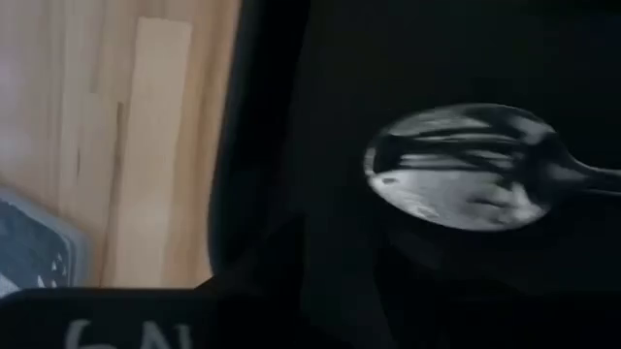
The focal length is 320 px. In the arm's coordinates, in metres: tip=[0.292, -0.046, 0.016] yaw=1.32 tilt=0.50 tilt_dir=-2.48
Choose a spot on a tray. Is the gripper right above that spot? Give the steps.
Tray: pixel (262, 145)
Going straight down, the gripper lands at: (362, 219)
Error right in the picture: about -0.046 m
Error up in the picture: about 0.032 m
Picture right, in the arm's axes = (cos(yaw), sin(yaw)) = (cos(1.32), sin(1.32)) = (0.248, 0.969)
Picture up, in the arm's axes = (-sin(yaw), cos(yaw)) = (-0.969, 0.248)
Move = error right * picture right + error up * picture up = -0.046 * (0.248, 0.969) + 0.032 * (-0.969, 0.248) = (-0.042, -0.037) m
New position = tip + move = (0.292, -0.046) + (-0.042, -0.037) = (0.250, -0.083) m
Length of the move = sqrt((-0.042)^2 + (-0.037)^2) = 0.056 m
Lined up (within 0.02 m)? 0.056 >= 0.02, so no
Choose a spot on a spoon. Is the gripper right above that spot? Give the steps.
Spoon: pixel (466, 179)
Going straight down, the gripper lands at: (362, 219)
Error right in the picture: about 0.039 m
Error up in the picture: about 0.017 m
Picture right, in the arm's axes = (cos(yaw), sin(yaw)) = (cos(1.32), sin(1.32)) = (0.248, 0.969)
Picture up, in the arm's axes = (-sin(yaw), cos(yaw)) = (-0.969, 0.248)
Move = error right * picture right + error up * picture up = 0.039 * (0.248, 0.969) + 0.017 * (-0.969, 0.248) = (-0.007, 0.042) m
New position = tip + move = (0.292, -0.046) + (-0.007, 0.042) = (0.285, -0.004) m
Length of the move = sqrt((-0.007)^2 + 0.042^2) = 0.043 m
Lined up (within 0.02 m)? 0.043 >= 0.02, so no
